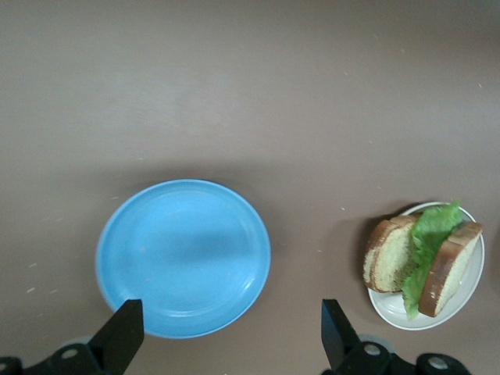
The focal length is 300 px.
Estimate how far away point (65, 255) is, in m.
0.349
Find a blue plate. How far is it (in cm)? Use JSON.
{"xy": [184, 248], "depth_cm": 36.9}
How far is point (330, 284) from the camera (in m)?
0.436
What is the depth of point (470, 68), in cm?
42.4
